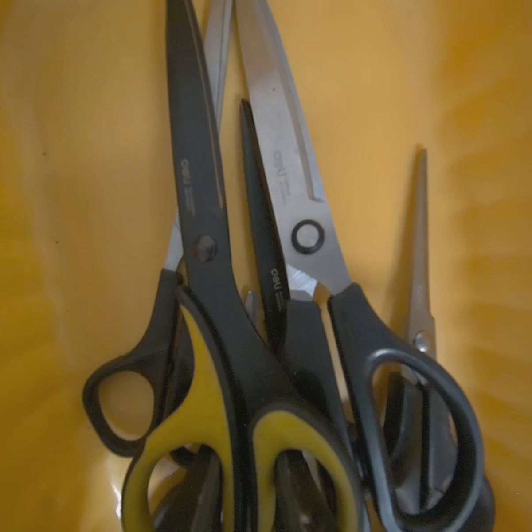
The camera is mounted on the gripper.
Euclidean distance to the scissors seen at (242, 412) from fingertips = 1.3 cm
